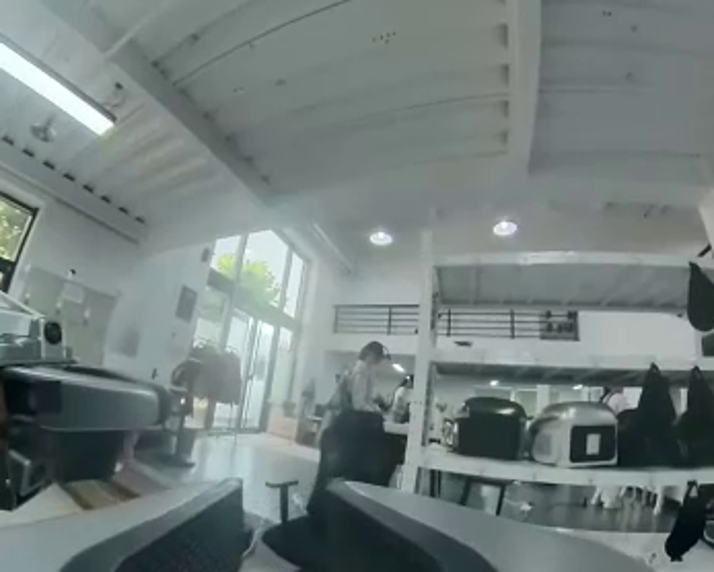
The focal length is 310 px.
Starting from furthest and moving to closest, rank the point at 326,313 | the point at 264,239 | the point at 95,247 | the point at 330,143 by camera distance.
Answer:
the point at 326,313
the point at 264,239
the point at 95,247
the point at 330,143

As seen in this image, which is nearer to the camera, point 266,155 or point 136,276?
point 266,155

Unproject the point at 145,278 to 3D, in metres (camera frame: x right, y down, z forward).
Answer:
(-2.454, -0.136, 3.127)

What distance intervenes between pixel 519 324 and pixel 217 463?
647.2cm

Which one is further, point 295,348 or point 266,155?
point 295,348

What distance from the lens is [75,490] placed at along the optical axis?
57.15 inches

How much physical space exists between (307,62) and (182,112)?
828mm

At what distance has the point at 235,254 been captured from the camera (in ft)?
16.40

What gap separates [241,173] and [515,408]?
2.28 meters

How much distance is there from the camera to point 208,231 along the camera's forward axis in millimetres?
2836

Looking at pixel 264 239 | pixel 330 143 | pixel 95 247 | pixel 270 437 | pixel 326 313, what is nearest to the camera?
pixel 330 143

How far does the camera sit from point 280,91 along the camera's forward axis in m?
1.72

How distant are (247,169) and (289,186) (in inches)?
16.11

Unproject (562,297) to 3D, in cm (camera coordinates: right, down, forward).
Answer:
(112.8, 4.0, 161.2)

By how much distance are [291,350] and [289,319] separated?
2.209 ft

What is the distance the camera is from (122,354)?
8.822 feet

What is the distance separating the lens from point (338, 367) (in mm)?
6899

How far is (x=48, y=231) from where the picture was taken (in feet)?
6.89

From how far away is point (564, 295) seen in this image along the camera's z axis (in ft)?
5.19

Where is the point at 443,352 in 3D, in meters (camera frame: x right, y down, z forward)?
(0.354, 0.264, 1.245)

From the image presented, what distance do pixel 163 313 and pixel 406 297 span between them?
17.569 feet

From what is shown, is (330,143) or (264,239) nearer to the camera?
(330,143)

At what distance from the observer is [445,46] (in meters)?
1.44
